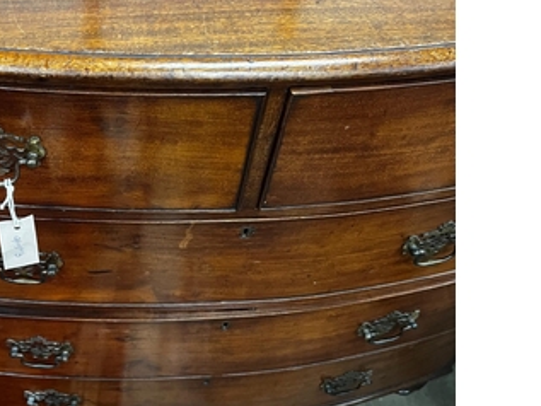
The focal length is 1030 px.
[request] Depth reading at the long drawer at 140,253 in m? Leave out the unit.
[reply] 1.33
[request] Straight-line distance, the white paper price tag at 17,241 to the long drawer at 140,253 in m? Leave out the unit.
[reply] 0.16
